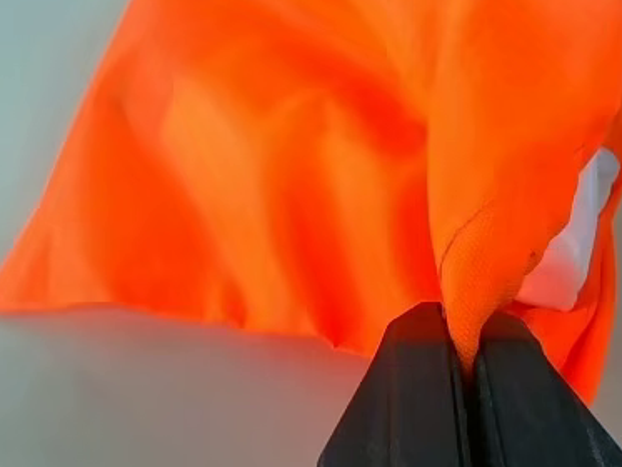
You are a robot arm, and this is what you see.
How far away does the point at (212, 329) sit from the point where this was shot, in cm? ~14.1 centimeters
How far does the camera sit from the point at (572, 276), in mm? ~124 millimeters
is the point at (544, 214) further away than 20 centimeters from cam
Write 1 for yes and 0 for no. 0
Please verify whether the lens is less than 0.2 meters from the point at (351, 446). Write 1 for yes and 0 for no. 1
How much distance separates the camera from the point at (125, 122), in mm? ~175 millimeters
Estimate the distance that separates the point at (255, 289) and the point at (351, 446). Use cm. ~8.0 centimeters
